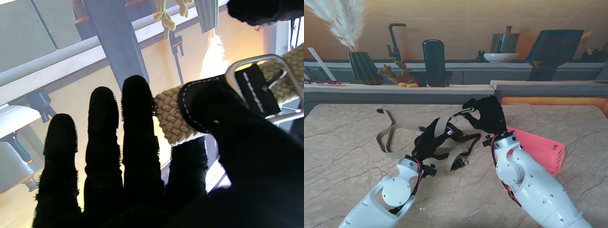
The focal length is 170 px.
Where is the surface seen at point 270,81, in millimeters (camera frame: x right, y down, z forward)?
(73, -20, 115)

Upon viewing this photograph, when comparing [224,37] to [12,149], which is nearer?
[12,149]

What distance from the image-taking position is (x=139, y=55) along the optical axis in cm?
40.4

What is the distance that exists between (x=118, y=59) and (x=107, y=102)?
29.3 cm

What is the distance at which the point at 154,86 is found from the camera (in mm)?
457

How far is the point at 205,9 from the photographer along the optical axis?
0.524 meters

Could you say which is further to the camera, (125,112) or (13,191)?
(13,191)

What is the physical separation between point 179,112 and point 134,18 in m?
0.353

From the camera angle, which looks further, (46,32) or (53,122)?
(46,32)

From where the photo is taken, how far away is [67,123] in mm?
105

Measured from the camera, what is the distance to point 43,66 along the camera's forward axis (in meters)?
0.283

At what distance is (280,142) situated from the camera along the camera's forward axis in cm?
5.9

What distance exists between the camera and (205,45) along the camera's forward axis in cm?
55.9

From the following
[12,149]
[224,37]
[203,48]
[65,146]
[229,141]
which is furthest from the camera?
[224,37]

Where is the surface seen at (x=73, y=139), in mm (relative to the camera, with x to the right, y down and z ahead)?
(-50, 16, 104)

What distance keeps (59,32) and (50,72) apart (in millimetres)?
73

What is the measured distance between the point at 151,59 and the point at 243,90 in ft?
1.139

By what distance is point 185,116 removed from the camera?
94mm

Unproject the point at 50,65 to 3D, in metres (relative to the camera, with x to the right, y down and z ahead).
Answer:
(-0.180, -0.086, 0.290)

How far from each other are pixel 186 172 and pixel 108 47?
12.50 inches

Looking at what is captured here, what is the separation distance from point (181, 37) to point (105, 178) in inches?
18.68

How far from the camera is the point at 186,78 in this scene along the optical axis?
1.745ft

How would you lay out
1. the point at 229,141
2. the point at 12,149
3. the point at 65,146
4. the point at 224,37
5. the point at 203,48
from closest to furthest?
the point at 229,141
the point at 65,146
the point at 12,149
the point at 203,48
the point at 224,37
